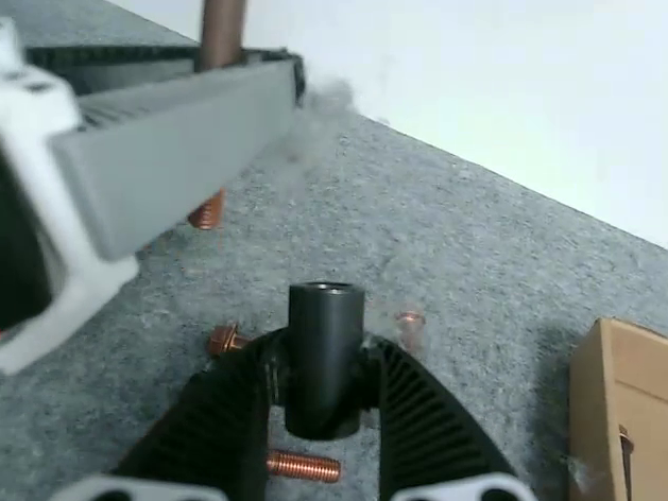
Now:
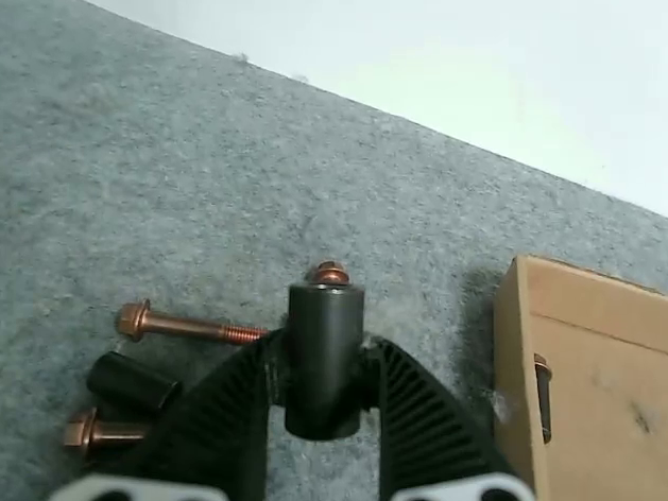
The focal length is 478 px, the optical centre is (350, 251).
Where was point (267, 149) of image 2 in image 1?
[349, 187]
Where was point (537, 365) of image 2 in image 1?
[621, 437]
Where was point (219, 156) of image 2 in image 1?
[304, 190]
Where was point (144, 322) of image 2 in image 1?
[232, 345]
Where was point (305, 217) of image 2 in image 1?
[383, 256]
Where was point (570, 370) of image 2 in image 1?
[650, 444]
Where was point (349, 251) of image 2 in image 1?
[425, 294]
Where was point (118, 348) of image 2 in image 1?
[207, 368]
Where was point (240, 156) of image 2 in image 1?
[324, 192]
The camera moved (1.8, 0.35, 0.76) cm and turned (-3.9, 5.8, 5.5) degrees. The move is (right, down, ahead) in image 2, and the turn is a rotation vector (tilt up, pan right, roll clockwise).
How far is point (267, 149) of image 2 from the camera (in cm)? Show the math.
In image 1: (349, 187)
Lens distortion: small
Without the rotation = (349, 187) rotated by (3.9, -5.8, -5.5) degrees = (292, 156)
Shift in x = 292 − 267 = 25 px
Pixels from centre = 292 − 350 = -58 px
Depth = (focal length × move right − pixels from centre × move ahead) ÷ shift = (478 × 1.8 − (-58) × 0.76) ÷ 25 = (860.4 − (-44.08)) ÷ 25 = 904.48 ÷ 25 = 36.2 cm
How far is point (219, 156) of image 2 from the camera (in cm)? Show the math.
In image 1: (304, 190)
Lens distortion: small
Without the rotation = (304, 190) rotated by (3.9, -5.8, -5.5) degrees = (246, 163)
Shift in x = 246 − 219 = 27 px
Pixels from centre = 246 − 350 = -104 px
Depth = (focal length × move right − pixels from centre × move ahead) ÷ shift = (478 × 1.8 − (-104) × 0.76) ÷ 27 = (860.4 − (-79.04)) ÷ 27 = 939.44 ÷ 27 = 34.8 cm
